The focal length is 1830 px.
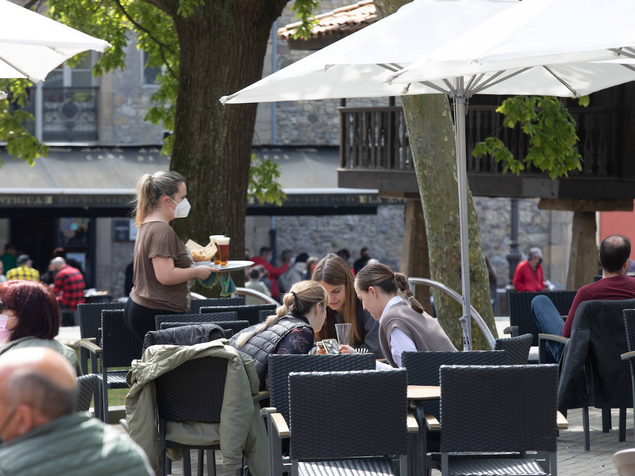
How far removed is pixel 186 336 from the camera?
371 inches

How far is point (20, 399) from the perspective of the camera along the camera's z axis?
12.6ft

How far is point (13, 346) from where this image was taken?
6.88 m

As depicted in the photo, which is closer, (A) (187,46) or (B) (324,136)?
(A) (187,46)

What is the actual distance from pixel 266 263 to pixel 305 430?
106 feet

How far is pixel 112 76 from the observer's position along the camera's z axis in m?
46.2

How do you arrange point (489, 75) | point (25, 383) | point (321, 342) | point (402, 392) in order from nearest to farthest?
point (25, 383) → point (402, 392) → point (321, 342) → point (489, 75)

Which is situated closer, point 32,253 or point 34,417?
point 34,417

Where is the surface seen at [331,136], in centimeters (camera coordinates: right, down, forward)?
(37, -267, 4819)

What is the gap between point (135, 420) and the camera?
859cm

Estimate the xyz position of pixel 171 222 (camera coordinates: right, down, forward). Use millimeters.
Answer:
(-1408, -153, 17676)

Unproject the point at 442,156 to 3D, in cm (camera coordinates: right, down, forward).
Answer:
(109, -71, 1604)

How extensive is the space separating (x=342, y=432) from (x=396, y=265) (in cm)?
4158

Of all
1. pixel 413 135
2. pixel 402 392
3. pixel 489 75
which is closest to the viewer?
pixel 402 392

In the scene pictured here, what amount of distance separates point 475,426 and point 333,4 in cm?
4252

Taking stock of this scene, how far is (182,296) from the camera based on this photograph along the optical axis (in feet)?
38.4

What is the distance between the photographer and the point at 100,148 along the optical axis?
4296cm

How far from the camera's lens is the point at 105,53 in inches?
1004

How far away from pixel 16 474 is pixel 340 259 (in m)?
7.30

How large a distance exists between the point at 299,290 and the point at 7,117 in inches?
624

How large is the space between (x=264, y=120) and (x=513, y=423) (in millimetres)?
39880

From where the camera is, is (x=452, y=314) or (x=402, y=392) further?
(x=452, y=314)

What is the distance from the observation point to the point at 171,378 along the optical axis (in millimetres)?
8791
